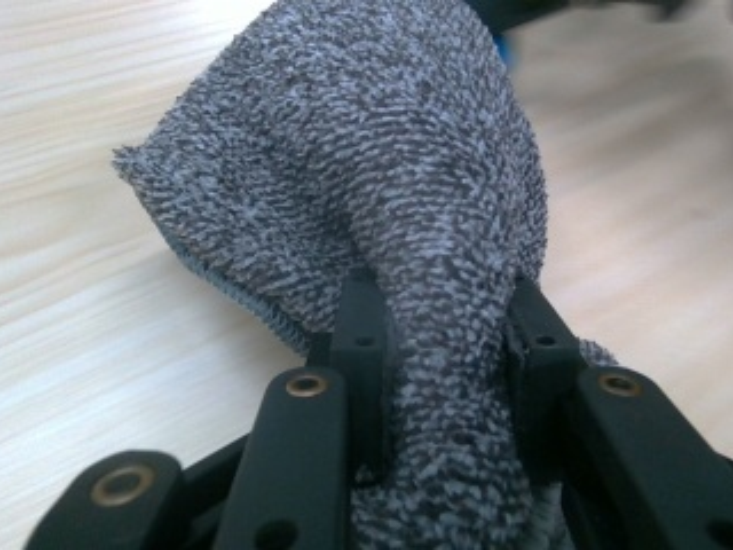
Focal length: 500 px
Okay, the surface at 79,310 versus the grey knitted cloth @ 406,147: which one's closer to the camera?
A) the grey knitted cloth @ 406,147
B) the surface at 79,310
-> A
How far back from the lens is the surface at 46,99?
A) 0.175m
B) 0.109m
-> A
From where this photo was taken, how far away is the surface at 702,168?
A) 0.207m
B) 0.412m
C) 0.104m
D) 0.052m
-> A
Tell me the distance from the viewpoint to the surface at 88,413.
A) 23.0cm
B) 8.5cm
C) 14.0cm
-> C
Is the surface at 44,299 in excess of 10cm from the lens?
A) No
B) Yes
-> B
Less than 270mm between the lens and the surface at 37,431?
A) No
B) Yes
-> B
